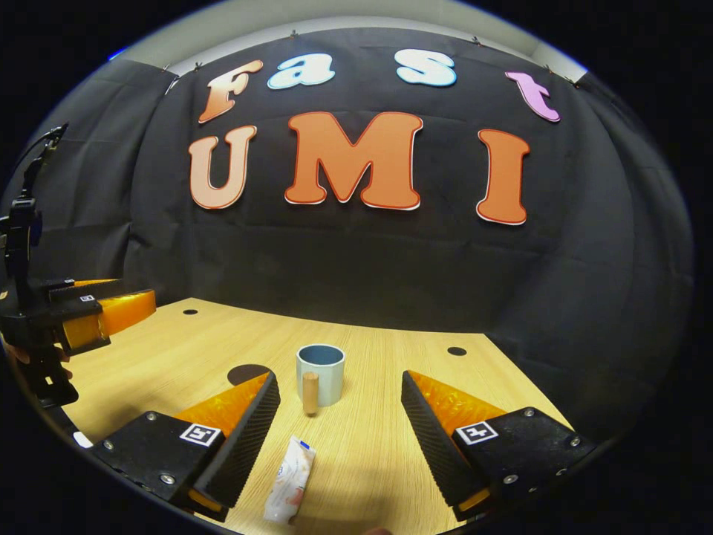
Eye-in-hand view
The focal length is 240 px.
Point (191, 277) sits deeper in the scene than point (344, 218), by 4.6 inches.
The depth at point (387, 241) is 22.9 inches.
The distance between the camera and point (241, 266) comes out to 26.0 inches.
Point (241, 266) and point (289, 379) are 17.4 inches apart.
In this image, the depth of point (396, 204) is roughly 21.7 inches.
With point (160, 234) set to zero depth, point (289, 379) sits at -10.5 inches.
